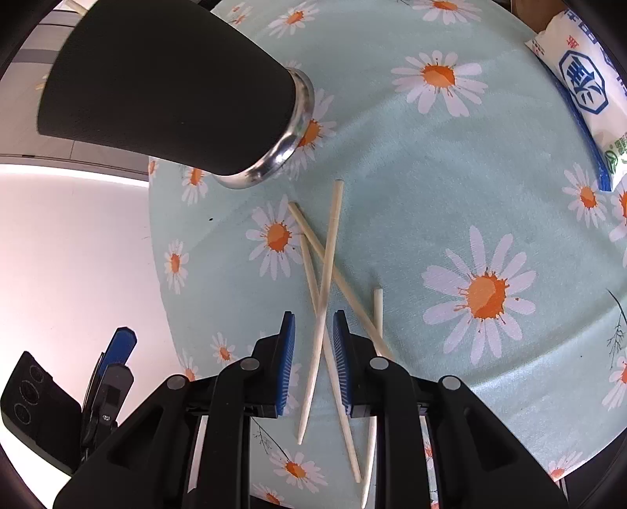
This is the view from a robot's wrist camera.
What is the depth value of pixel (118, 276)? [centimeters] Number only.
102.9
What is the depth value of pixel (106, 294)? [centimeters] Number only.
93.0
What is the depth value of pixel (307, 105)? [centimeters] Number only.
14.7
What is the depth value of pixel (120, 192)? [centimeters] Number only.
115.3
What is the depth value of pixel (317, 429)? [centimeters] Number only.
14.6
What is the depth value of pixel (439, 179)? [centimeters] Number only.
10.8
